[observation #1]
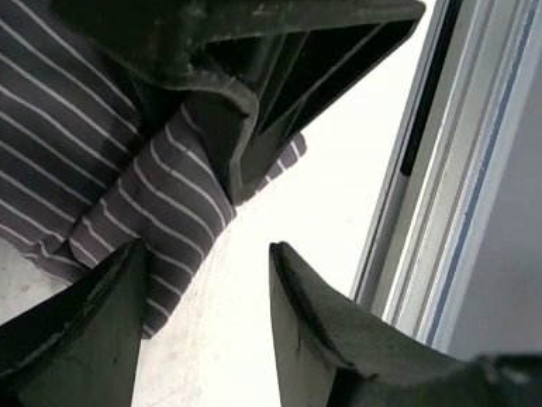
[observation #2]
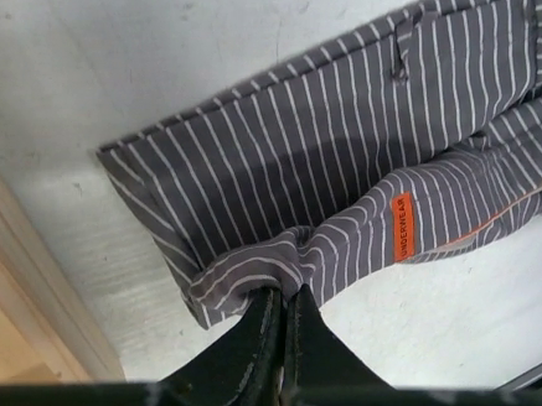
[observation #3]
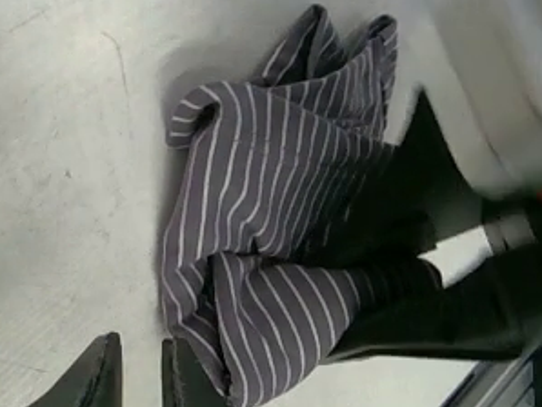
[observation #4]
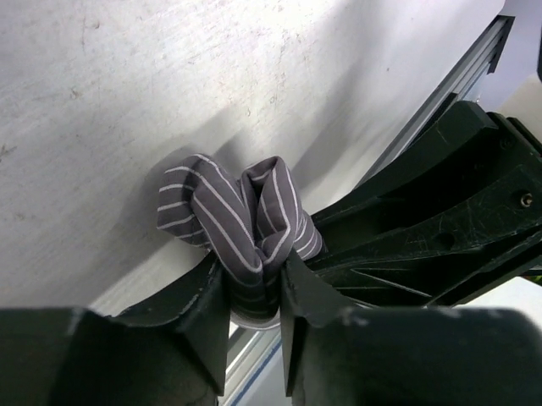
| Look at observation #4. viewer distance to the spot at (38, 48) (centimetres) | 8.5 |
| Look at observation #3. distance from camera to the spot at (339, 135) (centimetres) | 27.3 |
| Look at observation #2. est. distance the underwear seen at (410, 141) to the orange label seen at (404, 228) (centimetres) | 4.1 |
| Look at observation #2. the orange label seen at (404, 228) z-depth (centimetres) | 19.5 |
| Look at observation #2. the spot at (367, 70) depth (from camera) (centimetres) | 18.8 |
